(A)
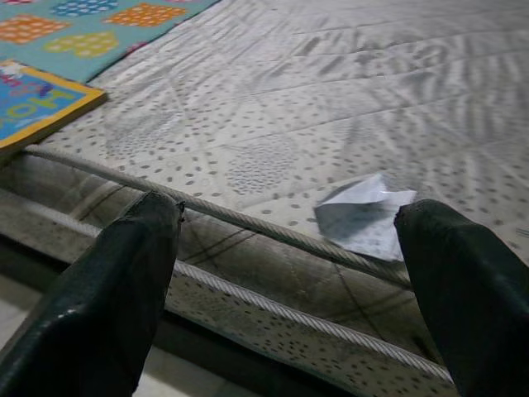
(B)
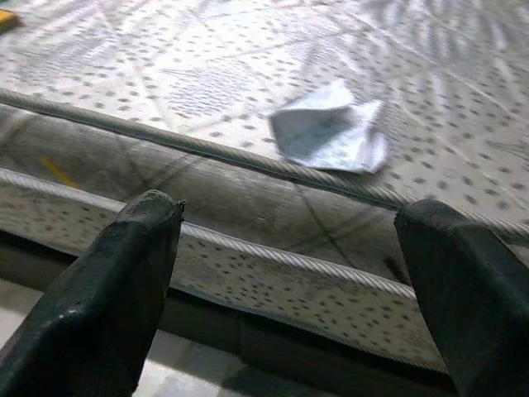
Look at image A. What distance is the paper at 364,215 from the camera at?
27.9 cm

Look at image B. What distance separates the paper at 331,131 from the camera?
24.7 cm

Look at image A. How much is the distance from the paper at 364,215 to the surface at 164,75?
39.0 cm

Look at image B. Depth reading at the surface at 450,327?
7.5 cm

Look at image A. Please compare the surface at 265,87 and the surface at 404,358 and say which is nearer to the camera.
the surface at 404,358

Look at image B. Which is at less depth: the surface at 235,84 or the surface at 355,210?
the surface at 355,210

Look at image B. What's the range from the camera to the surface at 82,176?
29.1 cm

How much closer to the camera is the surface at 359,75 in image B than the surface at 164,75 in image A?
17.1 cm

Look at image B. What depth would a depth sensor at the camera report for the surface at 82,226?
34.4 cm

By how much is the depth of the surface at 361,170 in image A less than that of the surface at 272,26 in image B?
5.5 cm

